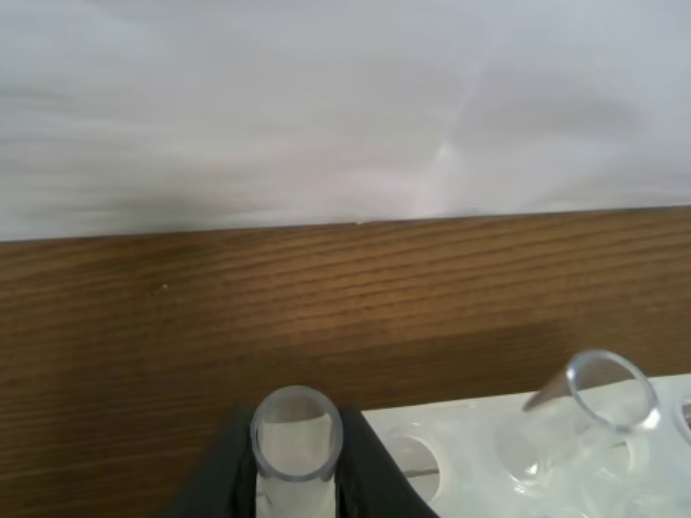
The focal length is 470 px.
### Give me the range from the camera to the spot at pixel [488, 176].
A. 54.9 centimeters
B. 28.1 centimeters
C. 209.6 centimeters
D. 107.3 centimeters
B

